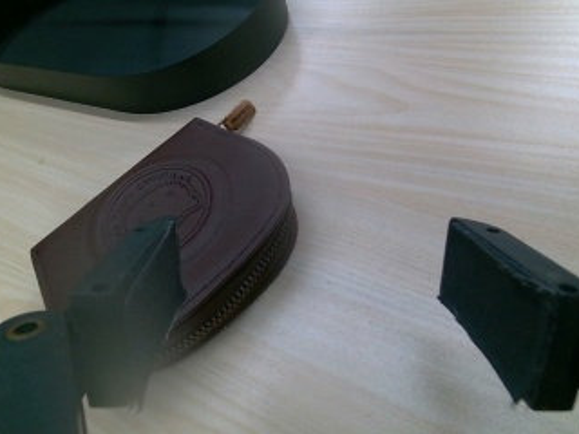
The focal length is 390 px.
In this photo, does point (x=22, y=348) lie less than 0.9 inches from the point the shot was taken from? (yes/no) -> No.
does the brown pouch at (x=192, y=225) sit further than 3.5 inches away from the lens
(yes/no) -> Yes.
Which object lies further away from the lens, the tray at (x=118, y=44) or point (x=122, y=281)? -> The tray at (x=118, y=44).
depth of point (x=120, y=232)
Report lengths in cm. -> About 15.8 centimetres.
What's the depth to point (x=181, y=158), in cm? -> About 17.6 centimetres.
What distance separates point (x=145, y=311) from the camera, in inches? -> About 3.0 inches.
